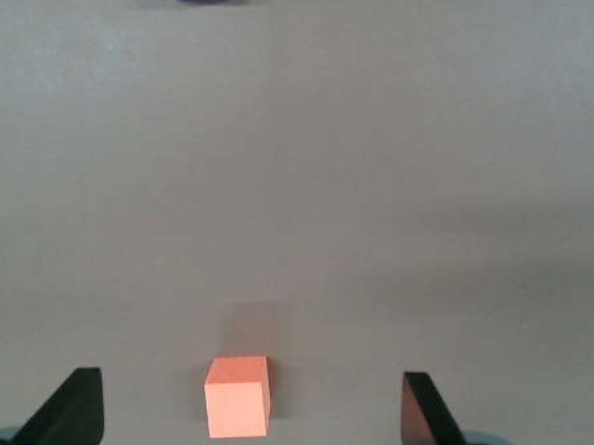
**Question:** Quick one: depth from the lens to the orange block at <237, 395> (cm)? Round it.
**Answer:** Roughly 54 centimetres.

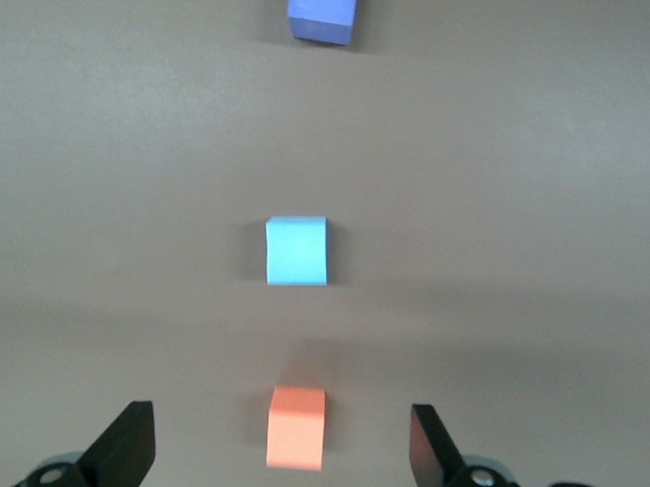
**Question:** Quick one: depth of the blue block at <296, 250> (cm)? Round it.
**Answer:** Roughly 44 centimetres.

